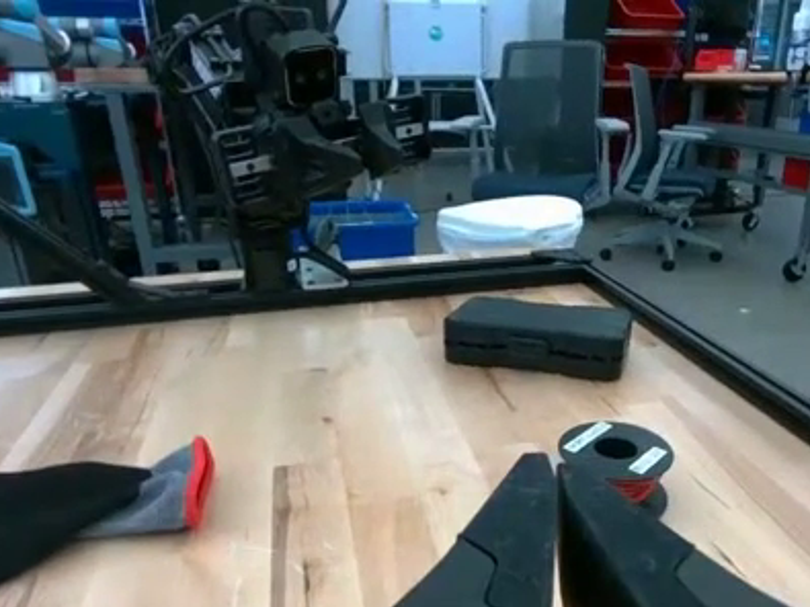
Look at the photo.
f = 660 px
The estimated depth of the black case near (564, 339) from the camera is 21.9 in.
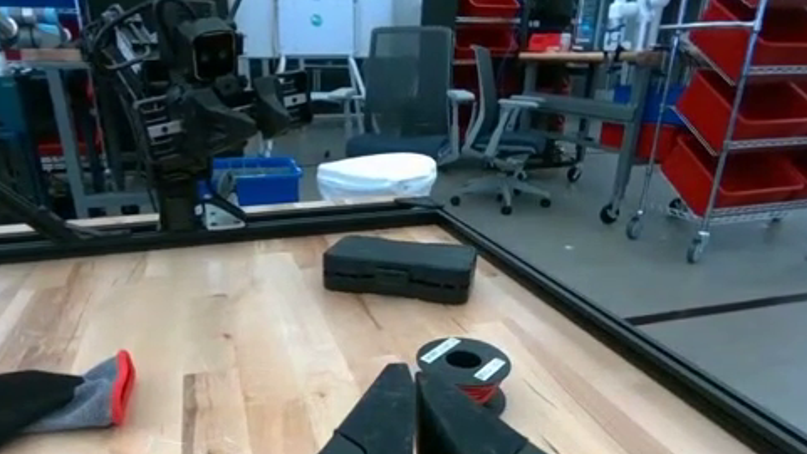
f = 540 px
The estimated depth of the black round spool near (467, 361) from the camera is 15.9 in.
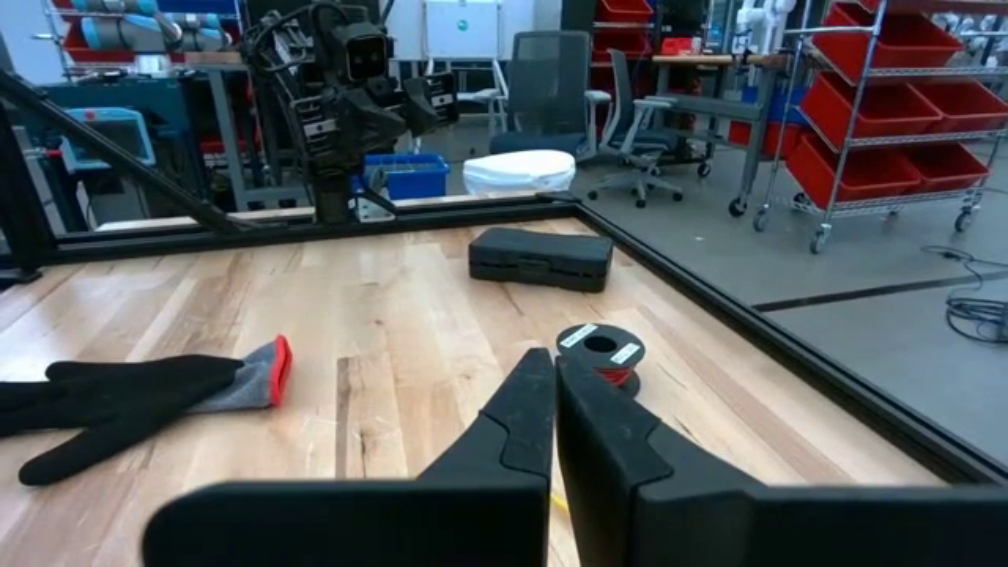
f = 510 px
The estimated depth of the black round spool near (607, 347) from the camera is 15.7 in.
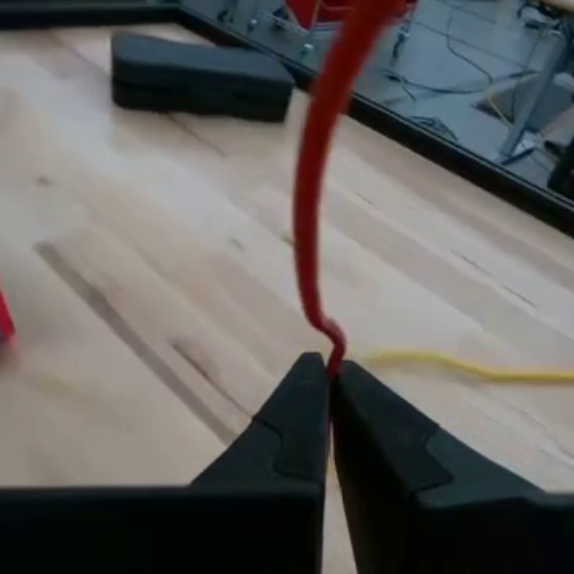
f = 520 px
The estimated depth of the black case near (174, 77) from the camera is 17.0 in.
